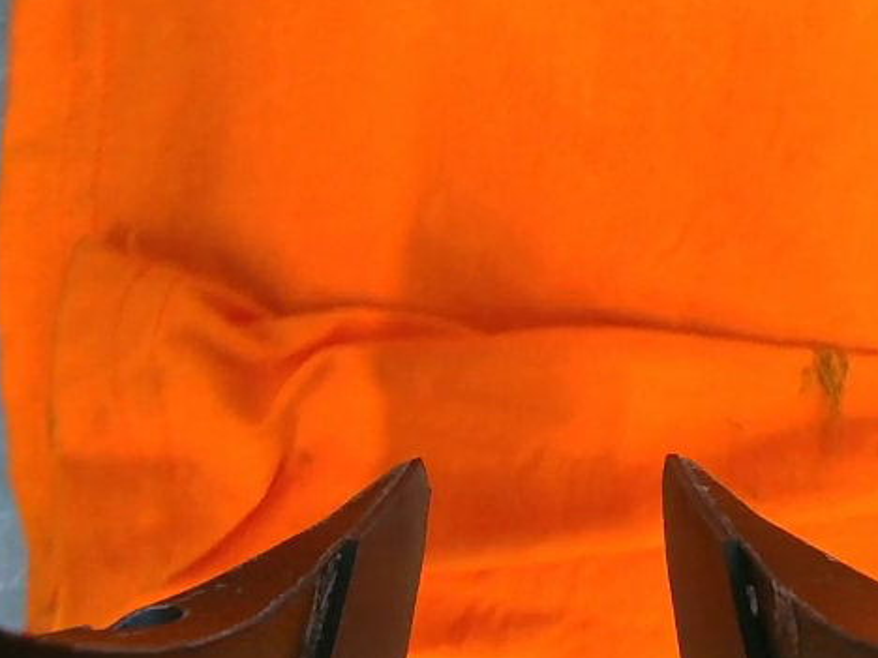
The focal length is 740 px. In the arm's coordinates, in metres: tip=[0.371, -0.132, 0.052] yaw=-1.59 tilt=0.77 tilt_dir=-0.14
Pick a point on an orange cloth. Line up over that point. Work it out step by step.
Orange cloth: pixel (537, 214)
Where the gripper would land: (528, 447)
Error right in the image ≈ 0.003 m
Error up in the image ≈ 0.056 m
Image right, in the arm's axes = (cos(yaw), sin(yaw)) = (cos(-1.59), sin(-1.59)) = (-0.019, -1.000)
Image up, in the arm's axes = (-sin(yaw), cos(yaw)) = (1.000, -0.019)
Move = error right × image right + error up × image up = 0.003 × (-0.019, -1.000) + 0.056 × (1.000, -0.019) = (0.056, -0.004) m
Goal = tip + move = (0.371, -0.132) + (0.056, -0.004) = (0.427, -0.136) m
Length of the move = √(0.056² + (-0.004)²) = 0.056 m
Lined up to begin with (within 0.02 m)? 0.056 ≥ 0.02, so no
